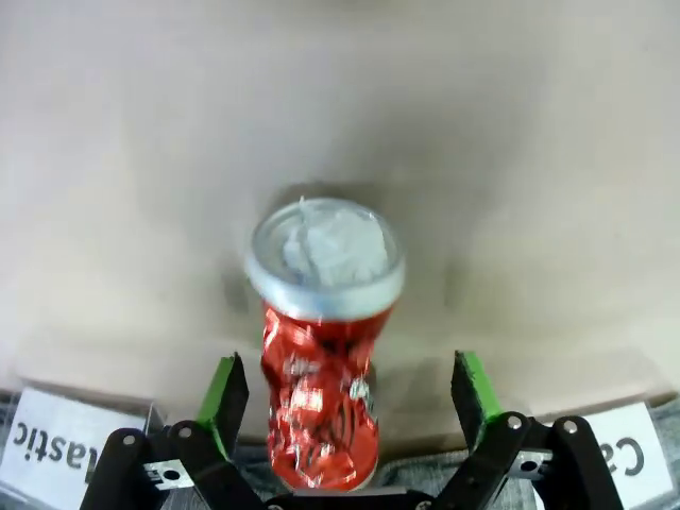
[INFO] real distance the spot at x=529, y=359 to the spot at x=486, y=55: 145 mm
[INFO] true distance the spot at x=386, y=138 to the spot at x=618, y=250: 122 mm
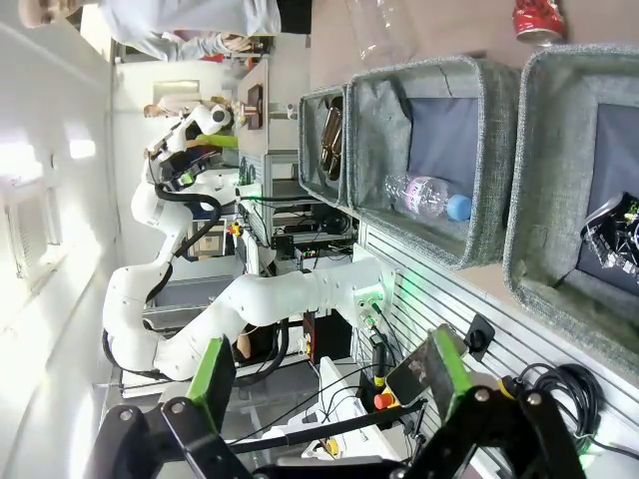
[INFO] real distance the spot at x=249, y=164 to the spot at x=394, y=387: 2023 mm
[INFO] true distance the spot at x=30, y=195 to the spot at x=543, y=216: 3021 mm
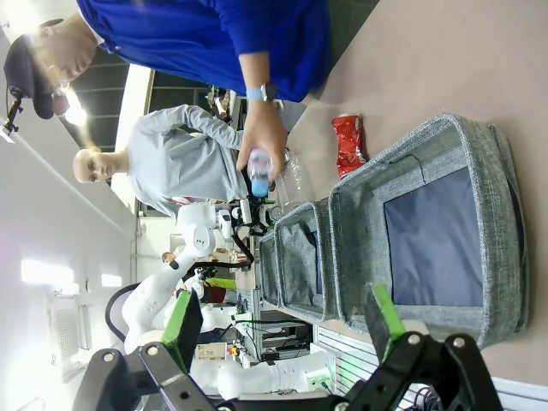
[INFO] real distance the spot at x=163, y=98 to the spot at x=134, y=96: 608 mm
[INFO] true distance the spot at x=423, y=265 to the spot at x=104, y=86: 6198 mm
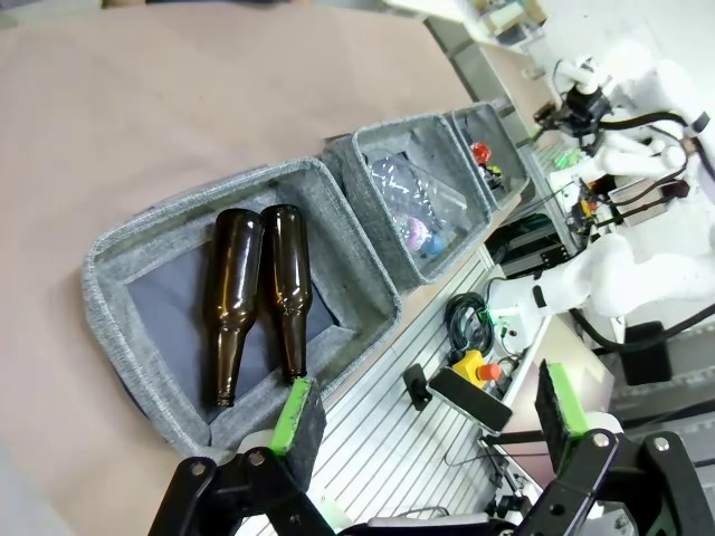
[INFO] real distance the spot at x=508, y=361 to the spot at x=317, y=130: 780 mm
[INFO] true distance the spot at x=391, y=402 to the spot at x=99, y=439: 531 mm
